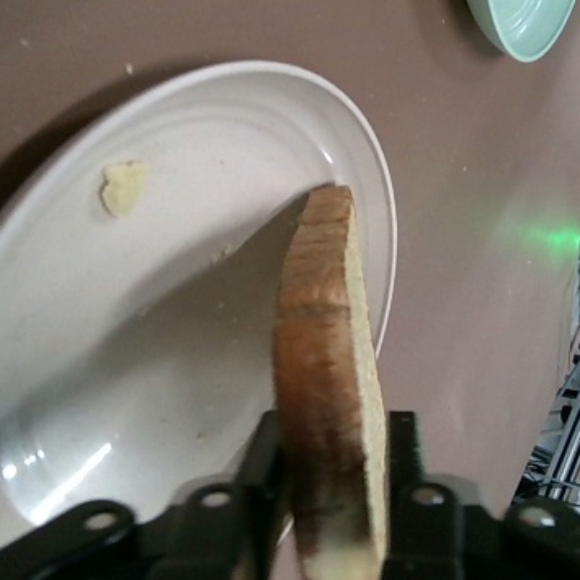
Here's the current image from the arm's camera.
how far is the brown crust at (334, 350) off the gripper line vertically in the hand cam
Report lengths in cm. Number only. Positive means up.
+3.3
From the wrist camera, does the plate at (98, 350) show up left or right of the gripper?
left
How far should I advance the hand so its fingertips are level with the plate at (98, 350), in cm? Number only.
1.5
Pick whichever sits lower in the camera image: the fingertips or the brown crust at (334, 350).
the fingertips
